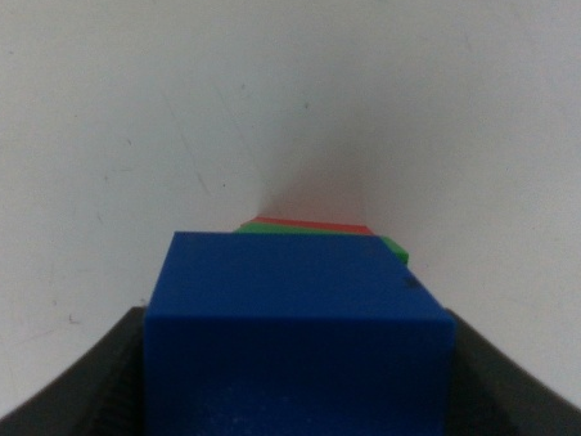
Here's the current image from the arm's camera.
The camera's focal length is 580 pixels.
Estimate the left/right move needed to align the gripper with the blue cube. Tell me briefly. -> Estimate: 3 mm to the right.
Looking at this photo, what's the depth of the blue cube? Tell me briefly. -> 113 mm, roughly.
